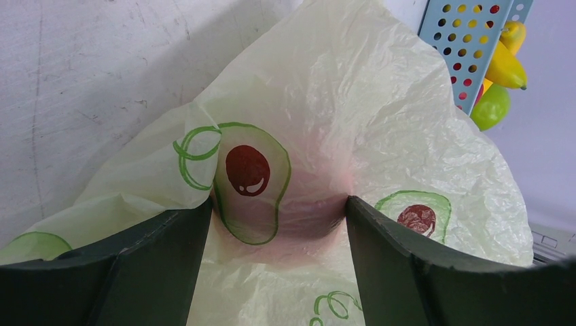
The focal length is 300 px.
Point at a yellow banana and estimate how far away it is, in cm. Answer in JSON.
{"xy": [505, 73], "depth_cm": 31.1}
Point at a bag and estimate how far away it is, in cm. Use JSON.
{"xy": [325, 121], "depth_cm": 12.4}
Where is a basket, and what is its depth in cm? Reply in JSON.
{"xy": [460, 27], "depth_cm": 32.0}
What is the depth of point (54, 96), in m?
0.104
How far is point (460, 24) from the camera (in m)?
0.322
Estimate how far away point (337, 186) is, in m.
0.132
